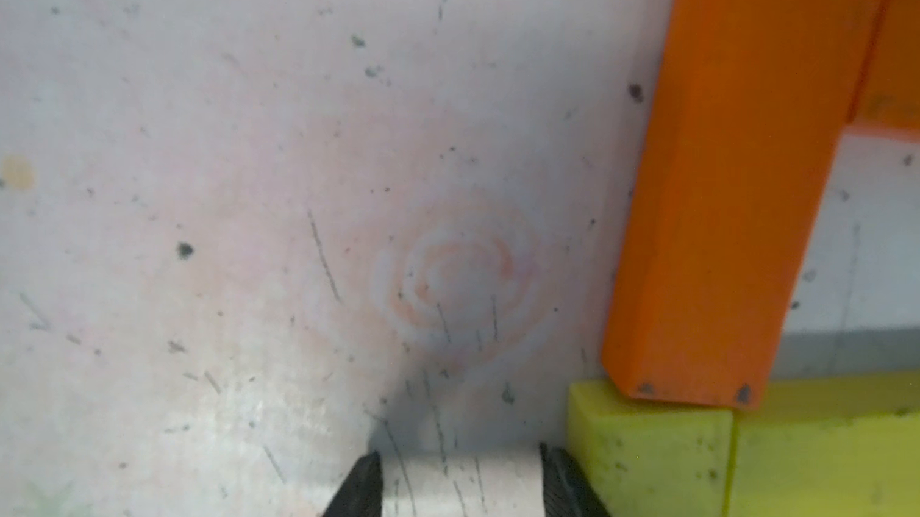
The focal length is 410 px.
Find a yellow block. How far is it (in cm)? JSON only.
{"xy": [649, 450], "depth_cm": 8.4}
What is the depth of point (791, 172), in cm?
7.3
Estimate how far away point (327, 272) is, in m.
0.087
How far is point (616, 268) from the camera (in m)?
0.090
